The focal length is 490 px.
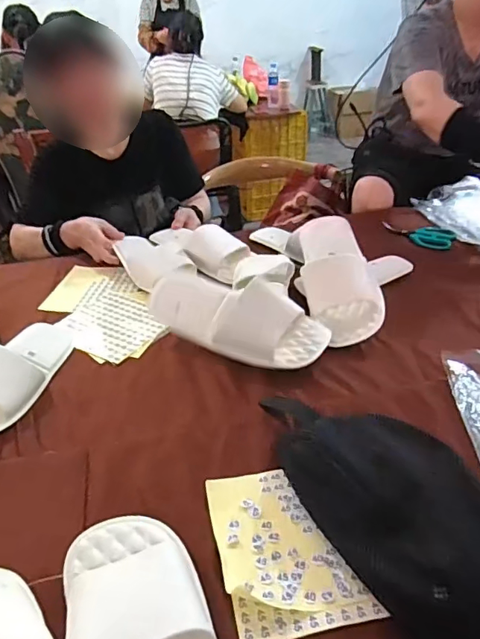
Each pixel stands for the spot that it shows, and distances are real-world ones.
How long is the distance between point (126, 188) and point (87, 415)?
0.779 meters

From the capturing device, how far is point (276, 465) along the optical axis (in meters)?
0.561

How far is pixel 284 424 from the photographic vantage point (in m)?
0.626

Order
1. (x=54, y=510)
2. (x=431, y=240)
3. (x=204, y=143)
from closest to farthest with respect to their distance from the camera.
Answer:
(x=54, y=510)
(x=431, y=240)
(x=204, y=143)

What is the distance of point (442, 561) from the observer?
0.415 m

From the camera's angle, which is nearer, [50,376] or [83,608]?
[83,608]

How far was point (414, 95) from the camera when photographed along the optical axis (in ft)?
3.568

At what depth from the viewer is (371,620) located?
417mm

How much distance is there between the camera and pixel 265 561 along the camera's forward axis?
465 millimetres

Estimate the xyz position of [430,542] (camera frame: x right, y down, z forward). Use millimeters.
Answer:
(165, 194, 427)

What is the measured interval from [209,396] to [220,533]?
0.208 meters

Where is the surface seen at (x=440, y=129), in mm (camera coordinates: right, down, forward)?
(421, -401, 1037)

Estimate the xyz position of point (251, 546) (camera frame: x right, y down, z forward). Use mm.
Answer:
(11, 221, 480)

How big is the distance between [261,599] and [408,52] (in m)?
1.157

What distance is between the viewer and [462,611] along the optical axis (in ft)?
1.276

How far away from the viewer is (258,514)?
1.677 ft

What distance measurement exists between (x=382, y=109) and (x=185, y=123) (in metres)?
1.178

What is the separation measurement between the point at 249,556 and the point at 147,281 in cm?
57.4

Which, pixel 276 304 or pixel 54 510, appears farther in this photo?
pixel 276 304

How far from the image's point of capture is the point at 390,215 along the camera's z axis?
115.9cm

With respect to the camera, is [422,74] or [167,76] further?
[167,76]

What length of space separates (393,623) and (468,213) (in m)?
0.923

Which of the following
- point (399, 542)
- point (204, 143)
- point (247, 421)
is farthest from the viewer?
point (204, 143)
